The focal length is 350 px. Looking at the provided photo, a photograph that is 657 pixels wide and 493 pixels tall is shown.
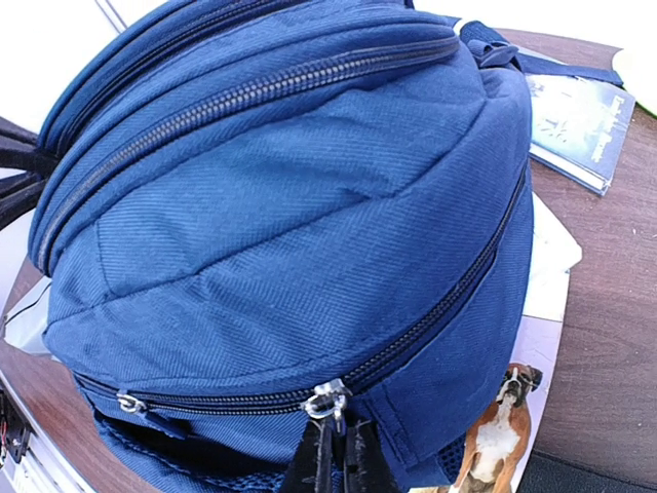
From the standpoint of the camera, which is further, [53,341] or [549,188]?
[549,188]

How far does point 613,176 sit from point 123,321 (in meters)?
0.380

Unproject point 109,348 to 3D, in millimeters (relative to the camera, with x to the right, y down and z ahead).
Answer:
(-81, 38, 104)

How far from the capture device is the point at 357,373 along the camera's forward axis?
0.308 ft

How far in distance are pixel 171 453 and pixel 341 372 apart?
99 millimetres

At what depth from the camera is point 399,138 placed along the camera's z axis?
0.091 metres

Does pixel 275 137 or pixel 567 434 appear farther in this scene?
pixel 567 434

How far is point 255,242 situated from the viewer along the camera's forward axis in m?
0.088

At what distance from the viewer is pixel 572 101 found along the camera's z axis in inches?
10.85

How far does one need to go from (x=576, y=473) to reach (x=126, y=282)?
251 millimetres

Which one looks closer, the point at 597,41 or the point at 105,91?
the point at 105,91

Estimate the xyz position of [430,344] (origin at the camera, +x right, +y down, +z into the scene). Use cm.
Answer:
(3.1, 3.2, 10.6)

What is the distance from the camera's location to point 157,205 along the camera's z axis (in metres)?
0.095

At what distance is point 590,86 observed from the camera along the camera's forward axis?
0.277 metres

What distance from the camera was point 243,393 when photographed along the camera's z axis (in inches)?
3.76

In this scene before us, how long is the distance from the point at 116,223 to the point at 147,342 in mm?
40

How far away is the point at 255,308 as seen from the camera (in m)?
0.088

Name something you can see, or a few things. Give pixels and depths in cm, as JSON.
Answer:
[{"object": "bag", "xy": [299, 205], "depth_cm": 8.7}]
